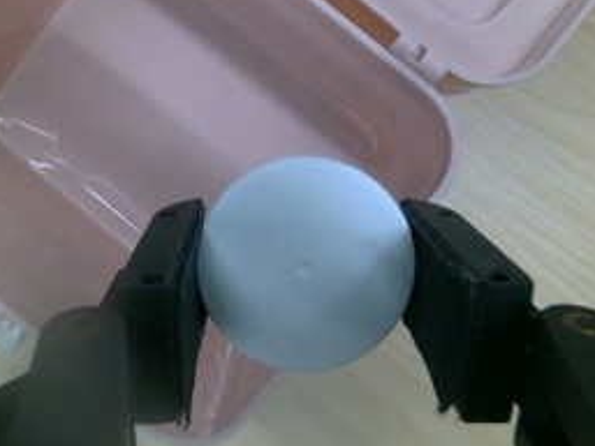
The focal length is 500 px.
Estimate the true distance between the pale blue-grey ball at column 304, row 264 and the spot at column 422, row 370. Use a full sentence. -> The estimated distance from the spot at column 422, row 370 to the pale blue-grey ball at column 304, row 264 is 24.9 centimetres.
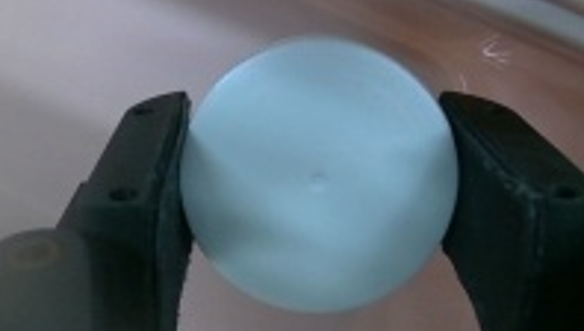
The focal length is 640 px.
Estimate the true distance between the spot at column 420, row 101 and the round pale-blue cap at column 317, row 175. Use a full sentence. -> The estimated distance from the round pale-blue cap at column 317, row 175 to the spot at column 420, row 101 is 1.8 centimetres.
